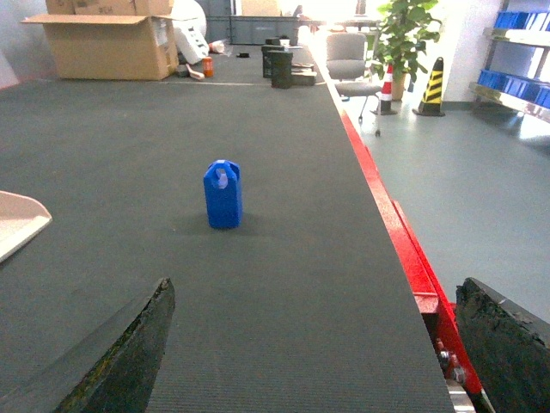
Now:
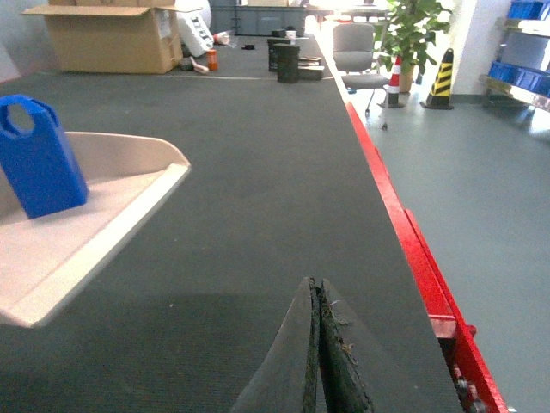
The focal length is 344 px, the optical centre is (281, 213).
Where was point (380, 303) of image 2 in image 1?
[368, 283]
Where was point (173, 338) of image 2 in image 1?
[173, 315]
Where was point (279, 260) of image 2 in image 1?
[273, 246]
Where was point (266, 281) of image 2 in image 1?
[261, 265]
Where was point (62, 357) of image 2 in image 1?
[68, 332]
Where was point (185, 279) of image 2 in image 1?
[183, 263]
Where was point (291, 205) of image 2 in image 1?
[285, 198]
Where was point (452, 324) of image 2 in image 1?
[435, 301]
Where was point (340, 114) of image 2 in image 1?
[332, 117]
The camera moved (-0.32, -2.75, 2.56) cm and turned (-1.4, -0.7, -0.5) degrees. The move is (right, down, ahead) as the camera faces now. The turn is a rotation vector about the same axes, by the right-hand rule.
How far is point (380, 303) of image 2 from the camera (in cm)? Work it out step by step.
Same point in image 1: (368, 283)
Lens distortion: small
Corrected for the turn = (368, 283) rotated by (1.4, 0.7, 0.5) degrees = (371, 275)
Disparity in y = 275 − 303 = -28 px
Pixels from centre = 275 − 213 = 62 px
Depth = (focal length × move down − pixels from centre × move ahead) ÷ disparity = (344 × (-2.75) − 62 × 2.56) ÷ (-28) = (-946 − 158.72) ÷ (-28) = -1104.72 ÷ (-28) = 39.5 cm
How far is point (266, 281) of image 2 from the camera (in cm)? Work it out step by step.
Same point in image 1: (261, 265)
Lens distortion: small
Corrected for the turn = (261, 265) rotated by (1.4, 0.7, 0.5) degrees = (265, 256)
Disparity in y = 256 − 281 = -25 px
Pixels from centre = 256 − 213 = 43 px
Depth = (focal length × move down − pixels from centre × move ahead) ÷ disparity = (344 × (-2.75) − 43 × 2.56) ÷ (-25) = (-946 − 110.08) ÷ (-25) = -1056.08 ÷ (-25) = 42.2 cm
